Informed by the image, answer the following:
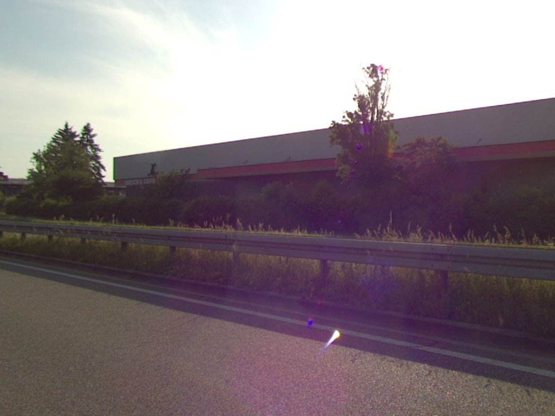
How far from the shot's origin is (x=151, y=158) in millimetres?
76080

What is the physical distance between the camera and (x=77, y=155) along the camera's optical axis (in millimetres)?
80170

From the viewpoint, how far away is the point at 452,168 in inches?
1319

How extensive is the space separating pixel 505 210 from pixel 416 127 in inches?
672

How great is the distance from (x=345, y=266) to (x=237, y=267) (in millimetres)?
2100

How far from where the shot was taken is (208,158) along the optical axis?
216 feet

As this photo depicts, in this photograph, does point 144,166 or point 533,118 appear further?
point 144,166

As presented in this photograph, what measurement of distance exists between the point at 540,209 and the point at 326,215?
15.0m

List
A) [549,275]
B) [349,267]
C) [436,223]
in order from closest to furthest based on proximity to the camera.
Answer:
[549,275], [349,267], [436,223]

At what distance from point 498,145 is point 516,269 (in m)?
31.2

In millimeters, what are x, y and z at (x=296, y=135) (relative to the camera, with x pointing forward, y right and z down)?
(54380, 1964, -7318)

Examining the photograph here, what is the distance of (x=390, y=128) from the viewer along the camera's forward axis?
3797 centimetres

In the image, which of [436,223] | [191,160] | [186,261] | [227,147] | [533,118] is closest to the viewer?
[186,261]

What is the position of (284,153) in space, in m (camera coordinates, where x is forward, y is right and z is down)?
(55.80, 0.79, -5.65)

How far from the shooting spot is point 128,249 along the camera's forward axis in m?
11.9

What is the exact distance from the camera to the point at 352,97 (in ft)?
114

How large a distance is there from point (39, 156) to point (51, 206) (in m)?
7.73

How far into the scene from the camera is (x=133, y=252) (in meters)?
11.5

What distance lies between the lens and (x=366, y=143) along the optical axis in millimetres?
35897

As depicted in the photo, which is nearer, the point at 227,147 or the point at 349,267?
the point at 349,267

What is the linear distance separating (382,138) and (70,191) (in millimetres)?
49078

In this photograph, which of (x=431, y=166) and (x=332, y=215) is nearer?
(x=431, y=166)

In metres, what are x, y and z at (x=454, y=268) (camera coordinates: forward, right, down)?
(5.93, 2.04, 0.69)
